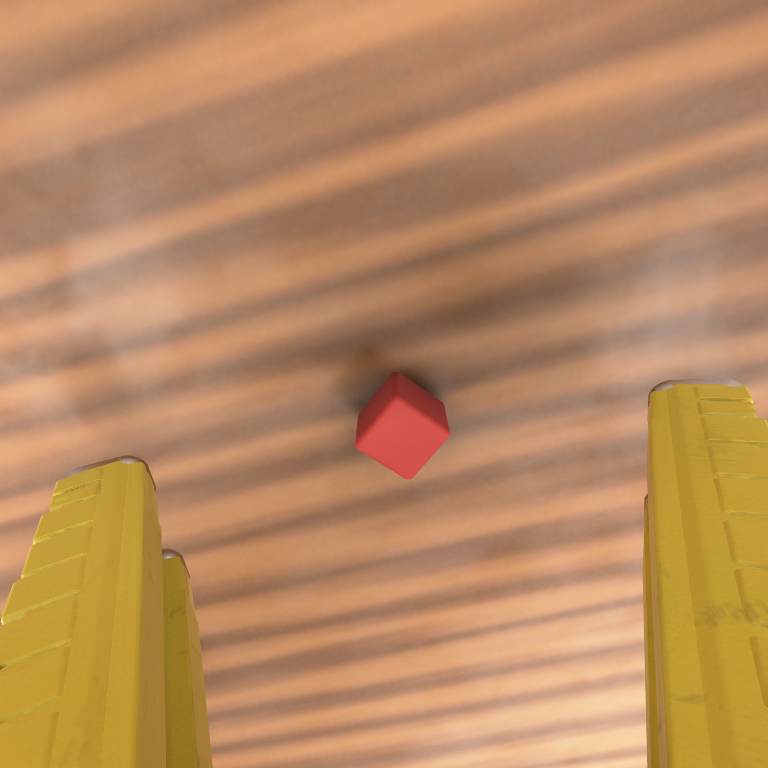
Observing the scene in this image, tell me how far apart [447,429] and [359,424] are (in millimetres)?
29

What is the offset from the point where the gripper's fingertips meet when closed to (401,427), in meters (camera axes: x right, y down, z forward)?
(0.001, -0.015, 0.020)

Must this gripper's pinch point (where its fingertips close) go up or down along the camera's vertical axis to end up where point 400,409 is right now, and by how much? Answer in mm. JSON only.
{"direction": "up", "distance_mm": 20}

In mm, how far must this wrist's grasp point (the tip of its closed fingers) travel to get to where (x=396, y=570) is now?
83

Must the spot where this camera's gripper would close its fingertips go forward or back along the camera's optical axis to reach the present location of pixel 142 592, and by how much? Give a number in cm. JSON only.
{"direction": "back", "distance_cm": 5.2}

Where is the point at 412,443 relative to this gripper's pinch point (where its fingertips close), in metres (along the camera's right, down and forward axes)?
(0.004, -0.010, 0.022)

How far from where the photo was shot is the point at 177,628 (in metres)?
0.123

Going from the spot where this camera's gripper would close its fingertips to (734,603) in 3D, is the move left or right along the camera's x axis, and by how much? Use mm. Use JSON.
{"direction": "right", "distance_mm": 40}

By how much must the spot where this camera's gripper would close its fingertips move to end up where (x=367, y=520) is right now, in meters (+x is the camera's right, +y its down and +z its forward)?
(-0.011, 0.023, 0.061)

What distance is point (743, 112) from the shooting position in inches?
5.88

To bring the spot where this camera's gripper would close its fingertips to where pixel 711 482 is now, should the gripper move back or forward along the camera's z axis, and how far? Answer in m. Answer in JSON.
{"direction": "back", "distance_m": 0.052}

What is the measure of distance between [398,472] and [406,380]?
30 mm

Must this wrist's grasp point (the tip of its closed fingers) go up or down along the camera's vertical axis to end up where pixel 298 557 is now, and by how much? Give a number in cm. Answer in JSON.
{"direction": "down", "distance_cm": 3.9}

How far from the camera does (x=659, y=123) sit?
0.151 m

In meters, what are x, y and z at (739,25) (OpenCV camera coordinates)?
(0.092, -0.093, 0.141)

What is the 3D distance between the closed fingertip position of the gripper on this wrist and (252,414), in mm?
68

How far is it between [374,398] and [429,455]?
0.026 m

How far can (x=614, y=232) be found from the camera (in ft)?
0.533

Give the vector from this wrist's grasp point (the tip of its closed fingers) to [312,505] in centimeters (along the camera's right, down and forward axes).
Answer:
(-3.1, 1.7, 5.8)

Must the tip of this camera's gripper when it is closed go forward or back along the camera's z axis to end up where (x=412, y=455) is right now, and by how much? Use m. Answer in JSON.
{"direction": "forward", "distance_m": 0.024}
